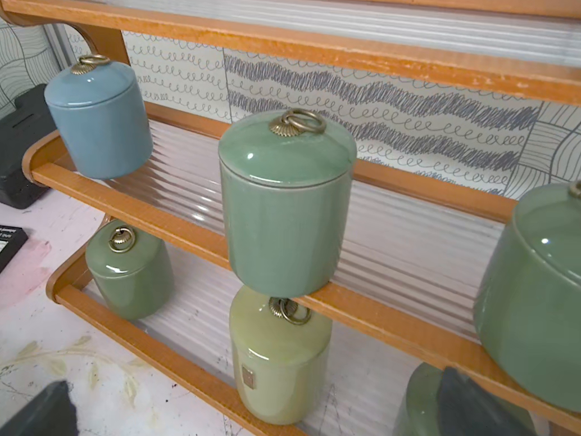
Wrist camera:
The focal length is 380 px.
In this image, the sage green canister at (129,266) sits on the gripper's left.
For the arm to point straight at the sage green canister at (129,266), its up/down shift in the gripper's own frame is 13 cm down.
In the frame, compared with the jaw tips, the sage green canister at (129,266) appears higher.
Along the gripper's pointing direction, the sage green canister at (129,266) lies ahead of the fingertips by 22 cm.
